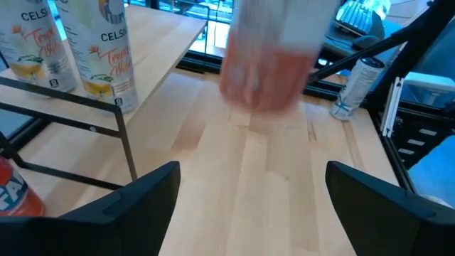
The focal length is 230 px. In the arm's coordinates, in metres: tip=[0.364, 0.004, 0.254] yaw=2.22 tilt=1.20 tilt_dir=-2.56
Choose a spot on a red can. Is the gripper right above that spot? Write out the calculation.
Red can: pixel (21, 203)
Going straight down, the gripper lands: below the picture
Error right in the picture ~ -0.230 m
Error up in the picture ~ 0.078 m
Picture right, in the arm's axes = (cos(yaw), sin(yaw)) = (cos(2.22), sin(2.22)) = (-0.605, 0.797)
Picture up, in the arm's axes = (-sin(yaw), cos(yaw)) = (-0.797, -0.605)
Move = error right * picture right + error up * picture up = -0.230 * (-0.605, 0.797) + 0.078 * (-0.797, -0.605) = (0.077, -0.231) m
New position = tip + move = (0.364, 0.004) + (0.077, -0.231) = (0.441, -0.227) m
Distance to move = sqrt(0.077**2 + (-0.231)**2) = 0.243 m
Lined up (within 0.02 m)? 0.243 >= 0.02, so no
